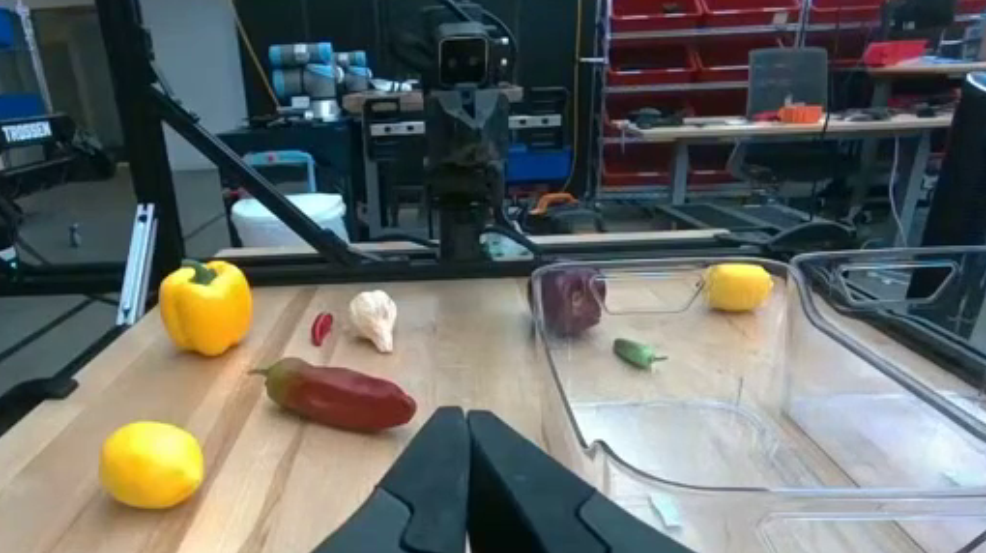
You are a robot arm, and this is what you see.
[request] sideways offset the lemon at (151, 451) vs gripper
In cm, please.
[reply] 16.1 centimetres to the left, approximately.
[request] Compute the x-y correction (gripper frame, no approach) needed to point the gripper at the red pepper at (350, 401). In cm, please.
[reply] You'd move 5.4 centimetres to the left and 14.9 centimetres down.
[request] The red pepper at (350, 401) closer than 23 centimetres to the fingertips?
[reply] no
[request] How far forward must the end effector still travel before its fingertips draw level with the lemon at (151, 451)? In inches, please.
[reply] It's 8.5 inches.
